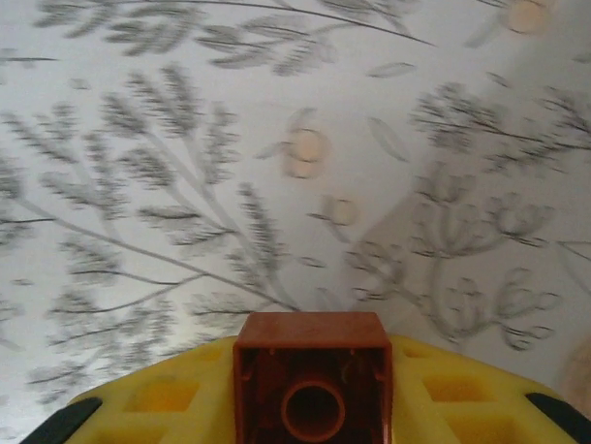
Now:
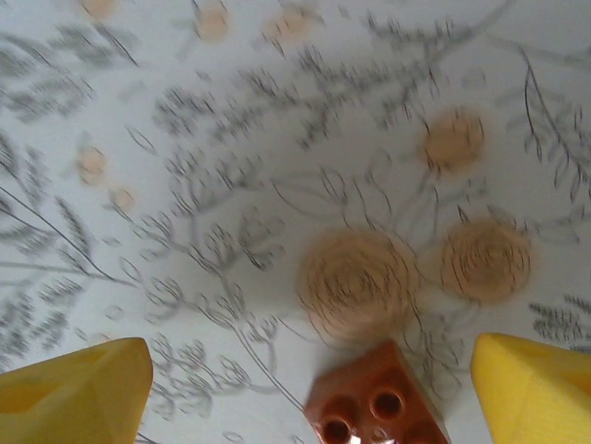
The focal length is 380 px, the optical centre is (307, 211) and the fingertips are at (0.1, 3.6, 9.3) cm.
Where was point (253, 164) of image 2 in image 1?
[539, 214]
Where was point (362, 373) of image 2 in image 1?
out of view
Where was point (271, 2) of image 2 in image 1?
out of view
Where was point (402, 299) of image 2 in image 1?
out of view
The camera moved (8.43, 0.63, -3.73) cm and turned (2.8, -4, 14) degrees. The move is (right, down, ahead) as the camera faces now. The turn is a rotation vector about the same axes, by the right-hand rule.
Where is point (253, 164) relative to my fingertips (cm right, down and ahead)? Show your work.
In image 1: (539, 214)
Lens distortion: small
Corrected for the turn = (539, 214) rotated by (-2.8, 4, -14) degrees = (572, 171)
Parallax in x = 572 - 253 = 319 px
Pixels from centre = 572 - 307 = 265 px
Depth = (focal length · move right - pixels from centre · move ahead) / parallax = (380 · 8.43 - 265 · (-3.73)) / 319 = (3203.4 - (-988.45)) / 319 = 4191.85 / 319 = 13.1 cm
Right of the camera = (x - centre x) · depth / focal length = (253 - 307) · 13.1 / 380 = -1.9 cm
Down from the camera = (y - centre y) · depth / focal length = (164 - 211) · 13.1 / 380 = -1.6 cm
From the fingertips = (right, down, depth) - fingertips = (-1.9, -1.6, 13.1) - (0.1, 3.6, 9.3) = (-2.0, -5.2, 3.8) cm
Between the fingers? no
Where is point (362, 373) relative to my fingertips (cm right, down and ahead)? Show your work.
In image 1: out of view, so can't triangulate
Depth ≈ 10.8 cm
Right of the camera = (x - centre x) · depth / focal length = (362 - 307) · 10.8 / 380 = 1.6 cm
Down from the camera = (y - centre y) · depth / focal length = (373 - 211) · 10.8 / 380 = 4.6 cm
From the fingertips = (right, down, depth) - fingertips = (1.6, 4.6, 10.8) - (0.1, 3.6, 9.3) = (1.5, 1.0, 1.5) cm
Between the fingers? maybe
